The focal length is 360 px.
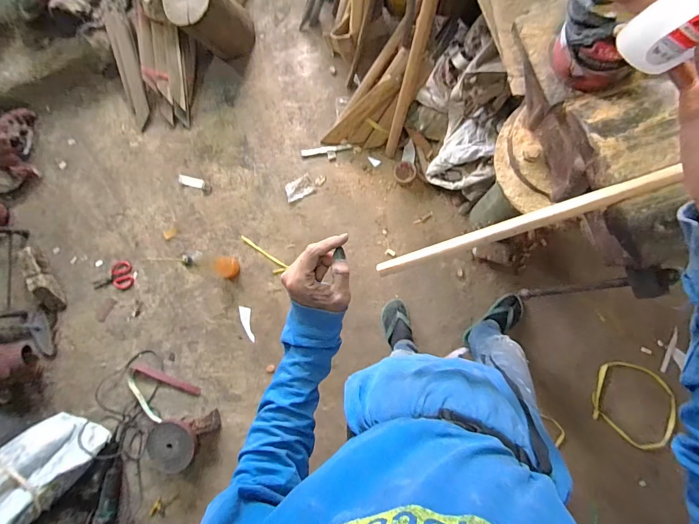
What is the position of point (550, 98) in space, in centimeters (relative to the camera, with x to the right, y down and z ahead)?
(29.9, -24.4, 53.7)

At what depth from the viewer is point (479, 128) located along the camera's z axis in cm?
119.0

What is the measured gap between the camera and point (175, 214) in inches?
63.57

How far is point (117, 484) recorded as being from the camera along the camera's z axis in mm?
1622

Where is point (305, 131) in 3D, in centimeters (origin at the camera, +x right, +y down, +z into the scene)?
(-18.7, -55.6, 153.5)

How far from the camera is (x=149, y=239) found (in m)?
1.610

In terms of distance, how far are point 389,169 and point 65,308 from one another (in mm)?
1630

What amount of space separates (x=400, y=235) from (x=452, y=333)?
1.460 ft

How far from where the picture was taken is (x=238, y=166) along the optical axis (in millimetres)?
1565

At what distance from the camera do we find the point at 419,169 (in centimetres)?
142.3

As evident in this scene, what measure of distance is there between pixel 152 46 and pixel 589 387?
229.9 centimetres

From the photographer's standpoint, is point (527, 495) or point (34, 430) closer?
point (527, 495)

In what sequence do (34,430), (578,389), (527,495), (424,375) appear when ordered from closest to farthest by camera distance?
(527,495)
(424,375)
(578,389)
(34,430)

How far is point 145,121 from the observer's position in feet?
5.427

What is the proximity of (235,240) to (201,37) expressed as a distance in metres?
0.823

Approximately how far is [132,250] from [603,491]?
2.144 meters

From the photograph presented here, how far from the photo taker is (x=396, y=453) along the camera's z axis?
0.386m

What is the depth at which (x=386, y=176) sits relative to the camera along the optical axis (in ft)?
4.818

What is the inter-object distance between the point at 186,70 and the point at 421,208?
1.177m

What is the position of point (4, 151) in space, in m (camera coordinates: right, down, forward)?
(-1.627, -0.520, 1.698)

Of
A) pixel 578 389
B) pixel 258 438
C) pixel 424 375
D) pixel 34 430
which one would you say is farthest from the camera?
pixel 34 430

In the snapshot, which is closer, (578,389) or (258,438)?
(258,438)

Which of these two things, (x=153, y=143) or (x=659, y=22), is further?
(x=153, y=143)
